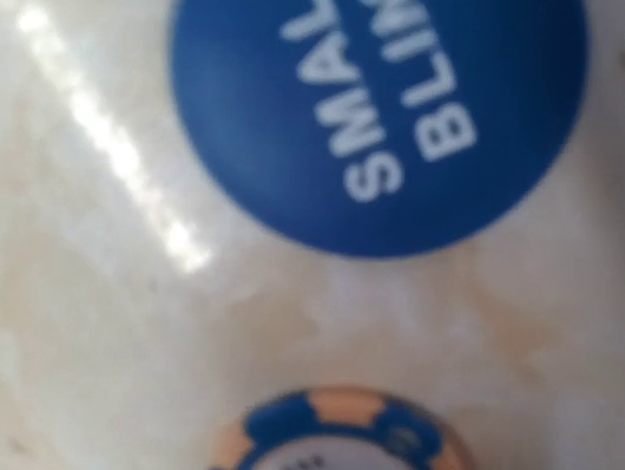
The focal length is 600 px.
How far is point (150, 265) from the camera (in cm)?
7.7
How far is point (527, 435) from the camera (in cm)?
8.6
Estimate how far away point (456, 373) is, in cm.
8.2
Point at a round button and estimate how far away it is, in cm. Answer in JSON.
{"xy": [375, 106], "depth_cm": 6.8}
